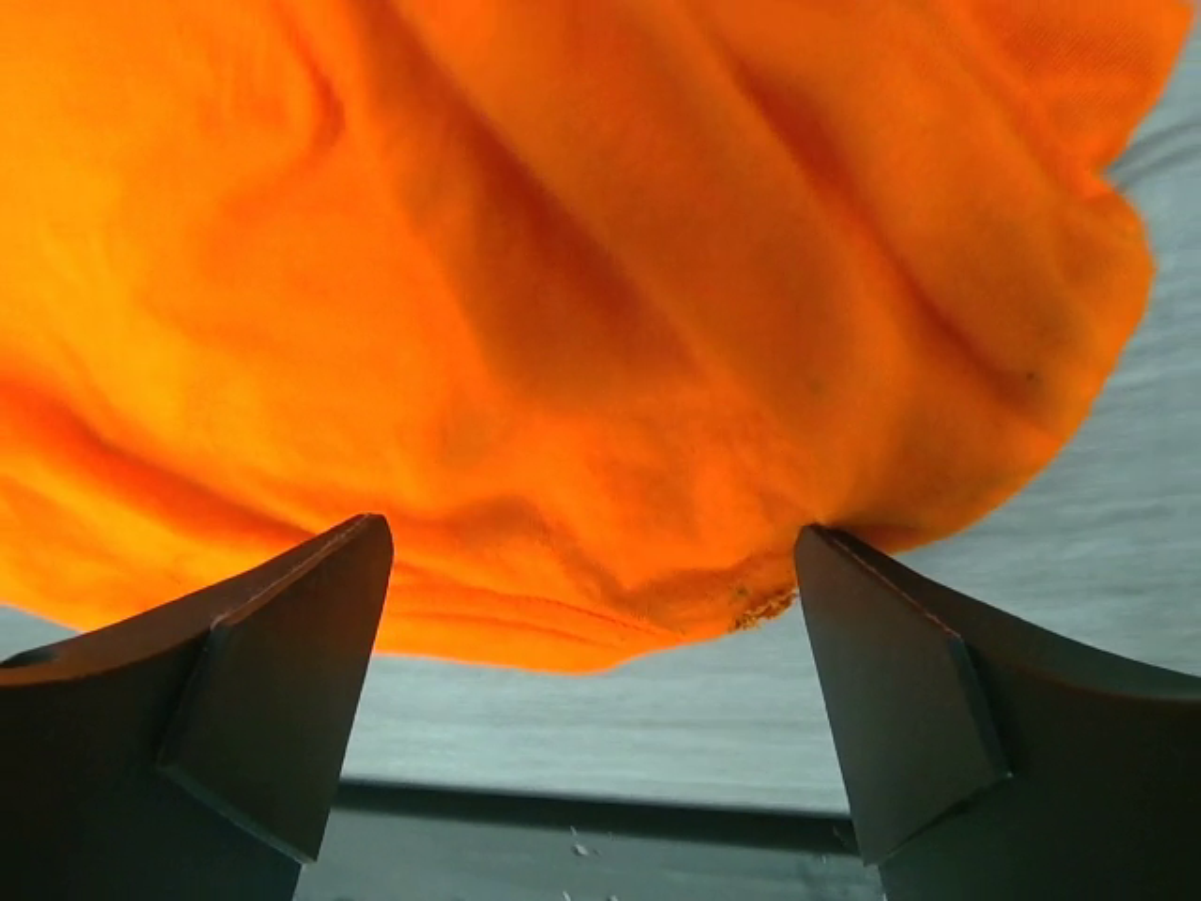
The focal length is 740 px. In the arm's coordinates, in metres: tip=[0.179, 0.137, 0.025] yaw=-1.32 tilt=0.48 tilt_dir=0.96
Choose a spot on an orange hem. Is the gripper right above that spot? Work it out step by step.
Orange hem: pixel (563, 650)
Where the gripper would land: (602, 516)
Error right in the image ≈ -0.011 m
Error up in the image ≈ -0.047 m
Image right, in the arm's axes = (cos(yaw), sin(yaw)) = (cos(-1.32), sin(-1.32)) = (0.248, -0.969)
Image up, in the arm's axes = (-sin(yaw), cos(yaw)) = (0.969, 0.248)
Move = error right × image right + error up × image up = -0.011 × (0.248, -0.969) + (-0.047) × (0.969, 0.248) = (-0.048, -0.001) m
Target = tip + move = (0.179, 0.137) + (-0.048, -0.001) = (0.131, 0.136) m
Distance to move = √((-0.048)² + (-0.001)²) = 0.048 m
Lined up (within 0.02 m)? 0.048 ≥ 0.02, so no
